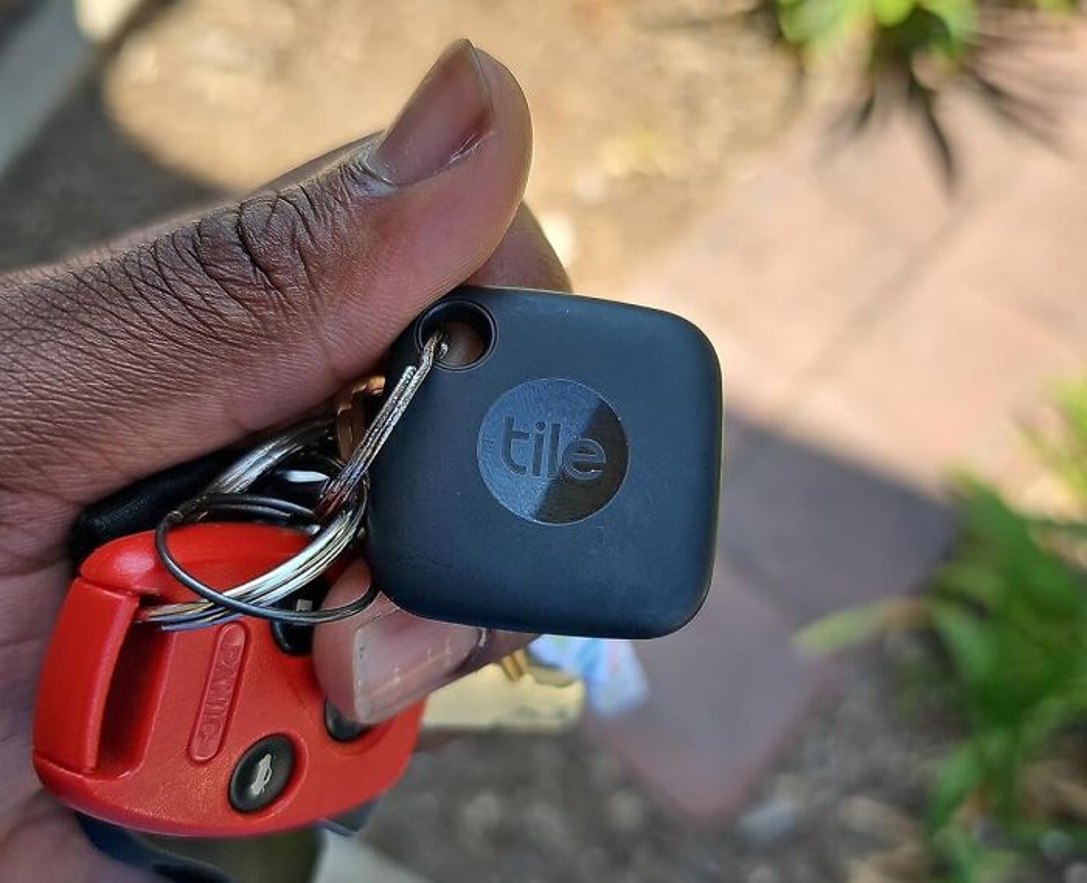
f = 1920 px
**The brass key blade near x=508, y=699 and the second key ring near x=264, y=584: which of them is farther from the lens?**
Between the brass key blade near x=508, y=699 and the second key ring near x=264, y=584, the one lying at greater depth is the brass key blade.

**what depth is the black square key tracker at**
The camera is separated from the black square key tracker by 0.214 meters.

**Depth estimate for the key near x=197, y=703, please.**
The key near x=197, y=703 is at a depth of 0.218 meters.

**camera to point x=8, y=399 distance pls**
From the lens, point x=8, y=399 is about 0.230 meters away.

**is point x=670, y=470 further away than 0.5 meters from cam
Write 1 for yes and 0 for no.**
0

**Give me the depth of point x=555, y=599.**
The photo places point x=555, y=599 at a depth of 0.208 meters.

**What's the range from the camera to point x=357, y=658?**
In this image, the depth of point x=357, y=658 is roughly 0.229 meters.

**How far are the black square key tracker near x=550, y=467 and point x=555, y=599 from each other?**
Between the black square key tracker near x=550, y=467 and point x=555, y=599, the distance is 0.015 meters.

